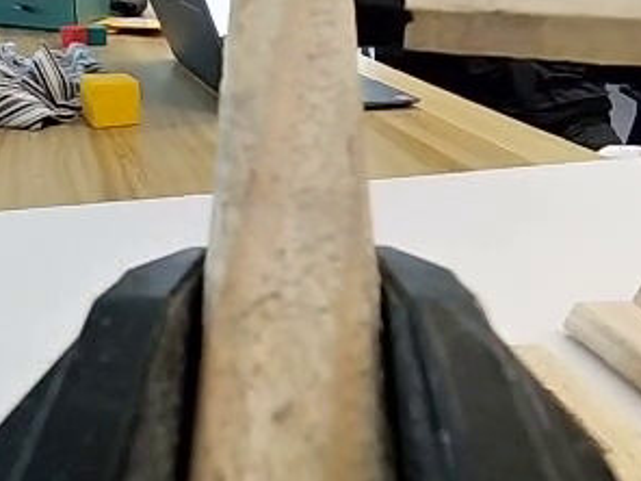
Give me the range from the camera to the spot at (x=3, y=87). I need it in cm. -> 59 centimeters from the camera.
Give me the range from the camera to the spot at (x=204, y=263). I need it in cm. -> 8 centimeters from the camera.
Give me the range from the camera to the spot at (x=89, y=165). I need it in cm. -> 52 centimeters from the camera.
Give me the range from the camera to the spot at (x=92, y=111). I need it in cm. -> 61 centimeters from the camera.
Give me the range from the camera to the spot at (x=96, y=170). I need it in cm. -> 51 centimeters from the camera.
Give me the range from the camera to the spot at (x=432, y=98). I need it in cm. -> 84 centimeters from the camera.
